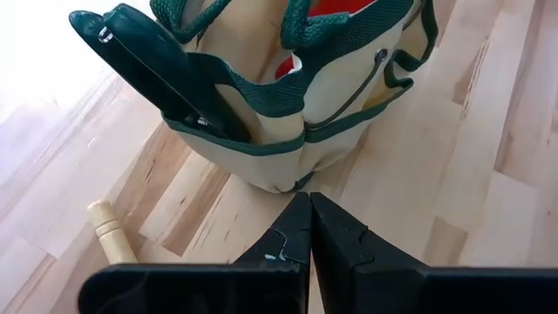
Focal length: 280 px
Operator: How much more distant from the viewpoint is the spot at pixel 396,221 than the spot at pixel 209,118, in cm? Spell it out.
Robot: Ten centimetres.
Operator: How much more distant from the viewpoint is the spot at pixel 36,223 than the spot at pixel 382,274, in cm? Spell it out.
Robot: Nineteen centimetres.
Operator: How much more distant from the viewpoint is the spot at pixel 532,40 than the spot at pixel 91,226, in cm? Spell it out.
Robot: Nine centimetres.
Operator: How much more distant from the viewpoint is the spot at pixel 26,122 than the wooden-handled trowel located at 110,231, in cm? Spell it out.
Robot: Five centimetres.
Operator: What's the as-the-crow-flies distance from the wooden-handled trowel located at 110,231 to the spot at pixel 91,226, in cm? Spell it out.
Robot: Four centimetres.
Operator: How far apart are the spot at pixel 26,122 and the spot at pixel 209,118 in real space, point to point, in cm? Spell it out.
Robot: Twenty-four centimetres.
